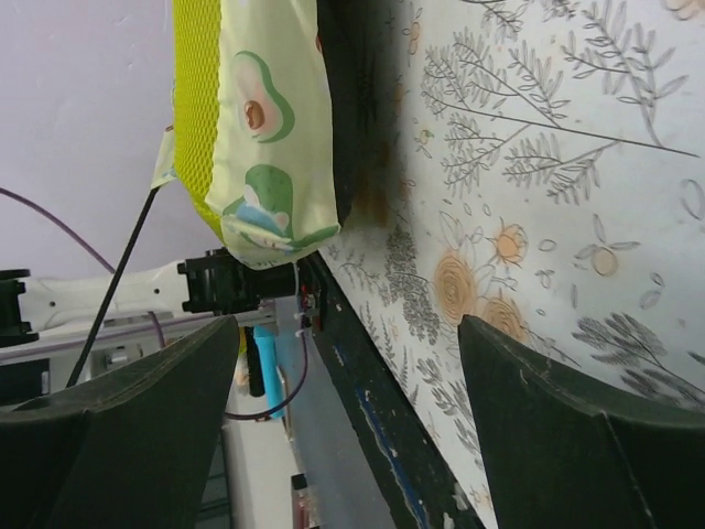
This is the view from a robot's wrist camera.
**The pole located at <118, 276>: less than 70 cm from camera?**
yes

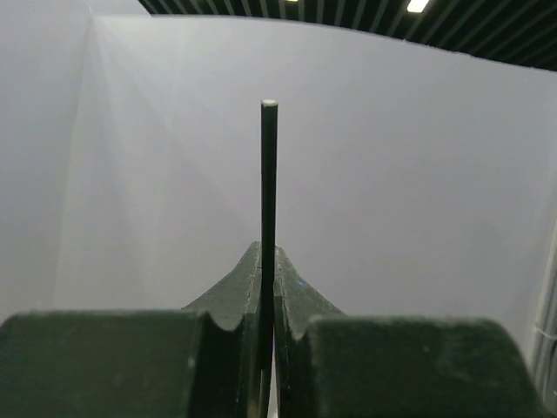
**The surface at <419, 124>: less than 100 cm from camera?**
yes

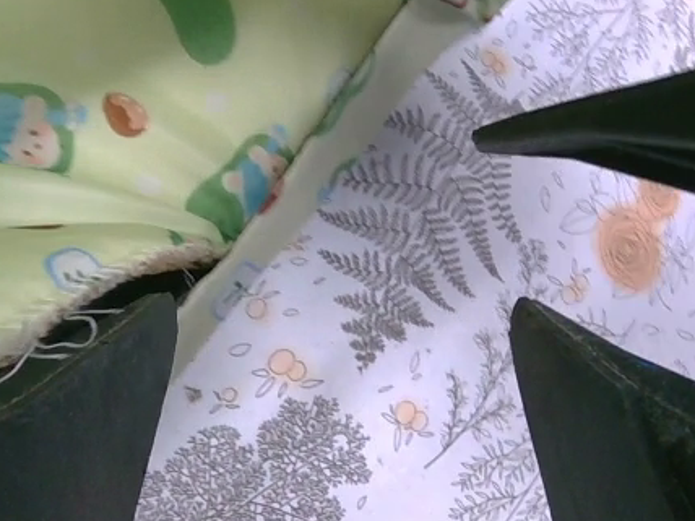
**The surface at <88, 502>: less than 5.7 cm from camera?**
no

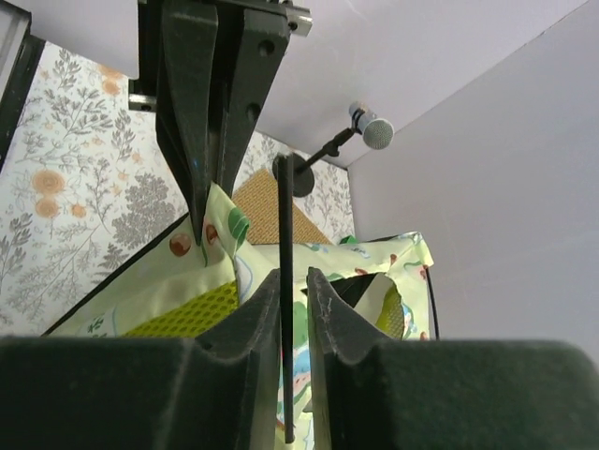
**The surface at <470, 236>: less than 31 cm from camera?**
no

